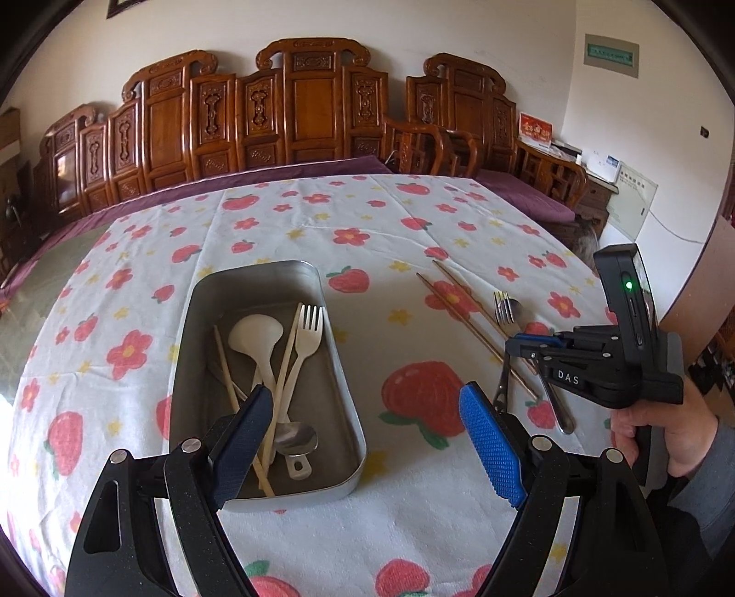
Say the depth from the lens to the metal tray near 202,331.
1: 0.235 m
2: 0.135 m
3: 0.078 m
1

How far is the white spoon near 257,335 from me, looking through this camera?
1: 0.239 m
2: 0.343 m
1

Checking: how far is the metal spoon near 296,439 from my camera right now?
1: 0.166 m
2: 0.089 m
1

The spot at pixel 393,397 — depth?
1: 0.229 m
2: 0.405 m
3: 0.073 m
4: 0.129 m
1

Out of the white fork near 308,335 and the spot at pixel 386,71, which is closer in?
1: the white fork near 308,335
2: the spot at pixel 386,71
1

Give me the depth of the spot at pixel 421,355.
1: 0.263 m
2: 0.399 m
1

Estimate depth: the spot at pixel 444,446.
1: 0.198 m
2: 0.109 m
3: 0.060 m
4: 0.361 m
1

